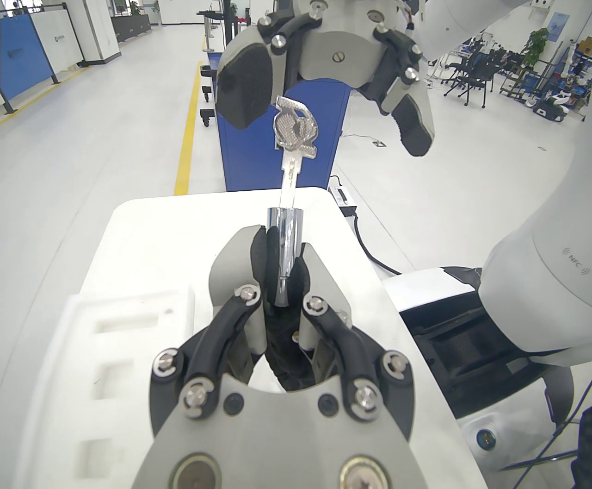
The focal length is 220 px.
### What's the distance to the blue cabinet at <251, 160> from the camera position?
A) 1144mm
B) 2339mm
A) 1144mm

